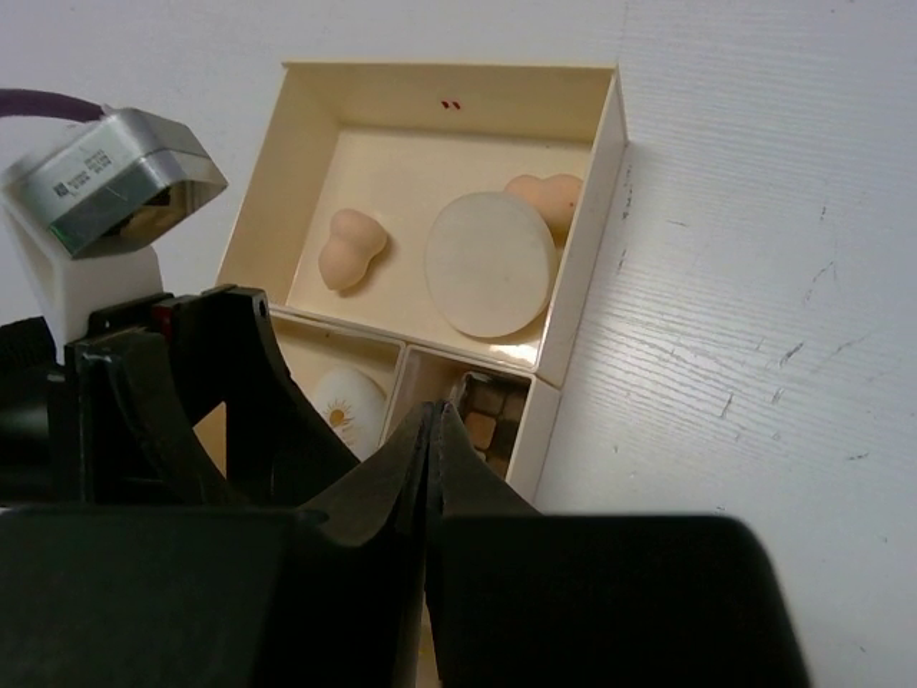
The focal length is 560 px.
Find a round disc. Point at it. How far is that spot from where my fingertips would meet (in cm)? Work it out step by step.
Where the fingertips would meet: pixel (435, 414), depth ≈ 14.9 cm
Round disc: pixel (492, 254), depth ≈ 33.3 cm
Forward = object depth - fingertip depth = 33.3 - 14.9 = 18.4 cm
Right of the fingertips ≈ 2.6 cm
Down from the fingertips ≈ -7.4 cm
Total distance = √(forward² + right² + down²) = √(18.4² + 2.6² + (-7.4)²) = 20.0 cm
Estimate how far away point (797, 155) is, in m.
0.31
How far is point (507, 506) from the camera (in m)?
0.08
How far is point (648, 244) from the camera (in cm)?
33.6
